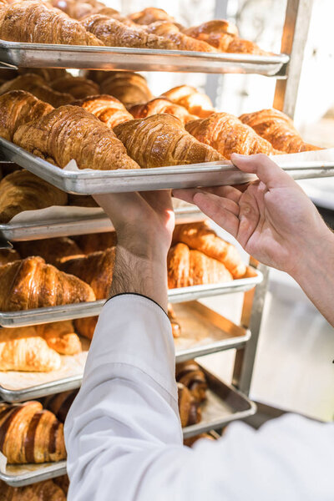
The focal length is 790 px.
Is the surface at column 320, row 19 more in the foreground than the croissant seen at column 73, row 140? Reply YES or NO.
NO
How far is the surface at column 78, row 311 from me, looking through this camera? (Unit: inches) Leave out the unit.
40.7
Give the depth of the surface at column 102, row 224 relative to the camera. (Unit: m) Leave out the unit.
1.029
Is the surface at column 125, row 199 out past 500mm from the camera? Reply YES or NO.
YES
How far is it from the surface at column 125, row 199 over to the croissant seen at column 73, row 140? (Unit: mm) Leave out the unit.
103
